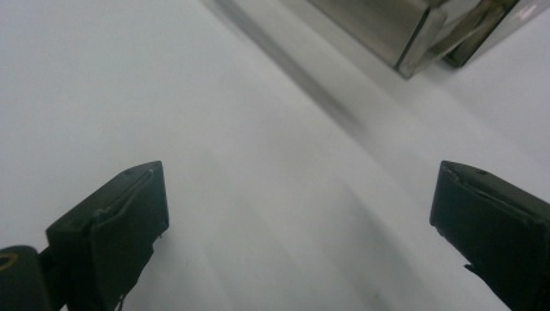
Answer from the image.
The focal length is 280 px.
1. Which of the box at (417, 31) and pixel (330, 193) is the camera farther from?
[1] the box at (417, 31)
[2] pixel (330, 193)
2
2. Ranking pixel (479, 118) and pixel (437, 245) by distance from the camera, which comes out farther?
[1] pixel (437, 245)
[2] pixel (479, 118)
2
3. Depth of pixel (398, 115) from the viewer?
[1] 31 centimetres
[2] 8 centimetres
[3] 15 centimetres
3
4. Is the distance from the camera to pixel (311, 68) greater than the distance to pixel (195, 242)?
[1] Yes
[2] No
1
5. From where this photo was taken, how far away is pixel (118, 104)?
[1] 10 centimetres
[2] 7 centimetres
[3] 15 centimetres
3
